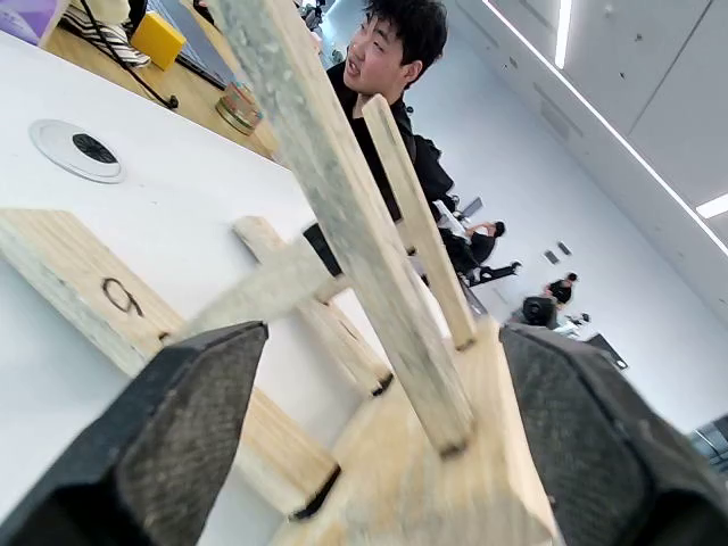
camera-to-surface at [200, 477] distance - 6.4 cm
camera range to the surface at [212, 481] - 6.7 cm
the surface at [228, 408] distance from viewpoint - 7.5 cm
distance camera to the surface at [67, 137] - 25.0 cm
